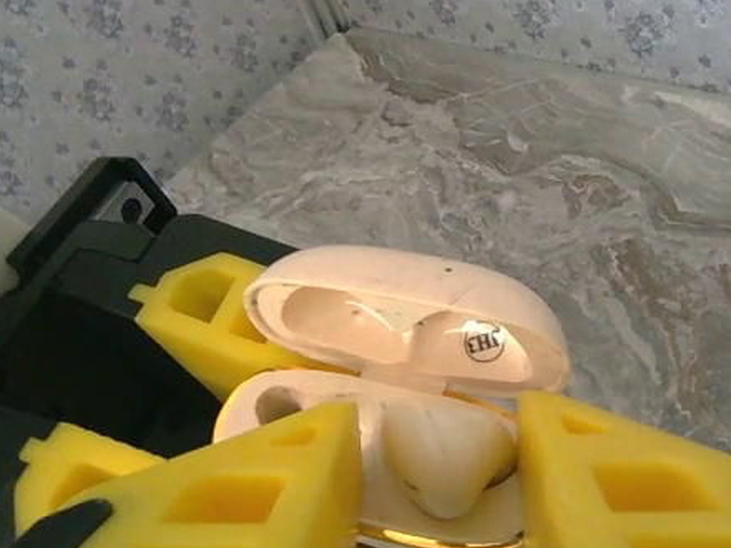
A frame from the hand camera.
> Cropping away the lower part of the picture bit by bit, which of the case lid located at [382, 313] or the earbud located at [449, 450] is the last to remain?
the case lid
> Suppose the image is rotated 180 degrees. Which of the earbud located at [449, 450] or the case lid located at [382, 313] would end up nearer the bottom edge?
the case lid
